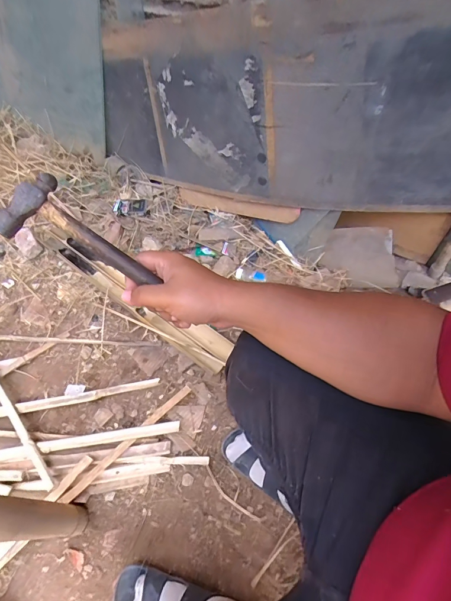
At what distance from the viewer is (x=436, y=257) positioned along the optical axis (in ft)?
3.13

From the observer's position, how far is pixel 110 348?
90.1 cm

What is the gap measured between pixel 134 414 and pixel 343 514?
1.887 ft

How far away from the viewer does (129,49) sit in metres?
0.99

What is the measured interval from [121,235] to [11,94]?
36.12 inches

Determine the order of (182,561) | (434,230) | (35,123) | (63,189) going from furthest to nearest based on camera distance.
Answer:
(35,123)
(63,189)
(434,230)
(182,561)

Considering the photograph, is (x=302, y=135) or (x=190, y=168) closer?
(x=302, y=135)

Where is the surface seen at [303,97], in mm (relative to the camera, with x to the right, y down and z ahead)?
(182, -472, 780)

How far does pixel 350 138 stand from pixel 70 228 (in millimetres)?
722

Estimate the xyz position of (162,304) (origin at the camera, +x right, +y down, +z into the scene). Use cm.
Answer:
(-6.5, 0.5, 34.8)

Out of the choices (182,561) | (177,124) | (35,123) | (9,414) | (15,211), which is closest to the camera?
(15,211)

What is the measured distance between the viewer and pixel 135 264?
37.3cm

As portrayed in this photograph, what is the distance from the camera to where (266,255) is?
1018mm

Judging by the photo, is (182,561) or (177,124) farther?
(177,124)

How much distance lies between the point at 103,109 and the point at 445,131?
1.07 m

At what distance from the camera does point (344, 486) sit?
13.64 inches

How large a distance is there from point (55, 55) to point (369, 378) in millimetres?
1498

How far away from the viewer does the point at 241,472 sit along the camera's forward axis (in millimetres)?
687

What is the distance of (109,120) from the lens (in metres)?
1.22

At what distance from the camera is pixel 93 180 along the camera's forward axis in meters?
1.25

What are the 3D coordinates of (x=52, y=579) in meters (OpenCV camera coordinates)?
(-0.325, 0.526, 0.634)

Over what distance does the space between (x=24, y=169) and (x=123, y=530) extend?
1.23 metres

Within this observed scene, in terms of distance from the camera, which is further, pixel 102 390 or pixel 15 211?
pixel 102 390
